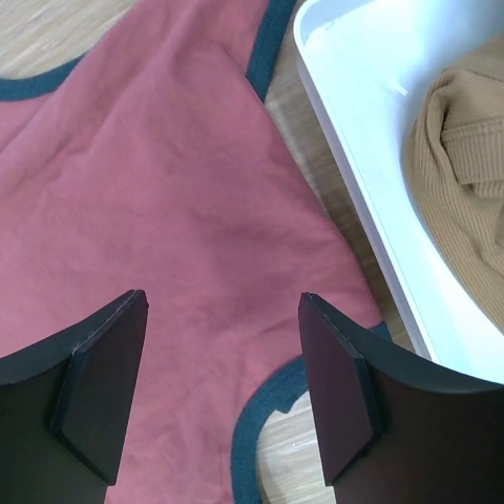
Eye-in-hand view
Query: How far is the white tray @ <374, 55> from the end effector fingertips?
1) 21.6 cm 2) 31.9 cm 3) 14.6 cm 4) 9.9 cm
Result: 3
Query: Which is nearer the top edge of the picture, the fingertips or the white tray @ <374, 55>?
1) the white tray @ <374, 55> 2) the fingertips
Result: 1
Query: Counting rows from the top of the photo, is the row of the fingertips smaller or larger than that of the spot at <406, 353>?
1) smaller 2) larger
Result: 1
